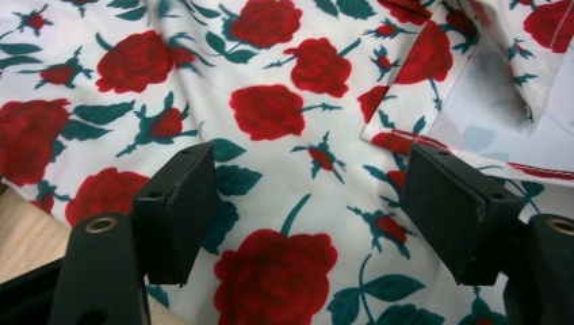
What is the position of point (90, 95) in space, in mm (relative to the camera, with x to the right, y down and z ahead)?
(-86, -29, 128)

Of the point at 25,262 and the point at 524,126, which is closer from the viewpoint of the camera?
the point at 25,262

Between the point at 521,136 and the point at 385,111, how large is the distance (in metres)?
0.06

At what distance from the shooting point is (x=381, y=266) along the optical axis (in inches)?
4.07

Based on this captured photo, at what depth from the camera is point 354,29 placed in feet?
0.47

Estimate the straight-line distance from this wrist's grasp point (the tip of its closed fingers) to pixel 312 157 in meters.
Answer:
0.01

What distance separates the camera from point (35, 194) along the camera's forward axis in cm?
11.0

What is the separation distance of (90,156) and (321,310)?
4.17 inches

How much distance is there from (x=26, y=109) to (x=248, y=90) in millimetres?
95

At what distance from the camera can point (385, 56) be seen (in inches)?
5.44

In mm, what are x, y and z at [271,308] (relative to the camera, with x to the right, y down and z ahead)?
(-5, 50, 99)

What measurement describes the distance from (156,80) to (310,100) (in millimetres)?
70

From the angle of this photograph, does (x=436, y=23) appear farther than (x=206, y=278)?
Yes

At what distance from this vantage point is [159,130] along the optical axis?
0.401ft

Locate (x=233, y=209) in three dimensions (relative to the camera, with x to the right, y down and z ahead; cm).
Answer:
(-1.9, 1.7, 10.7)

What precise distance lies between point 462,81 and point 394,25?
0.04 metres

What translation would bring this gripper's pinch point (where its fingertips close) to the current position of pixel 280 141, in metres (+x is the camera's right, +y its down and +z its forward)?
(-0.013, -0.015, 0.009)

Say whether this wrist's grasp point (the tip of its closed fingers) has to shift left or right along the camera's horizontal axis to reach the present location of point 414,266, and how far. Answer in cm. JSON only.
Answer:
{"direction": "right", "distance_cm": 3.5}

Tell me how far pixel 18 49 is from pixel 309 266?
0.17m

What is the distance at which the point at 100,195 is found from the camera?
11.1 centimetres

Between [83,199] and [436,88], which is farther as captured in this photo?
[436,88]

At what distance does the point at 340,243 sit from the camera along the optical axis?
107 mm

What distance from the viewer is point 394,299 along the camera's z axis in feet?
0.33

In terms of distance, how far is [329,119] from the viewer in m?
0.13

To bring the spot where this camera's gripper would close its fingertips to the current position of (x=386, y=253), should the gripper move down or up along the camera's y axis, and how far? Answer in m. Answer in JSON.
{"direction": "down", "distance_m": 0.026}
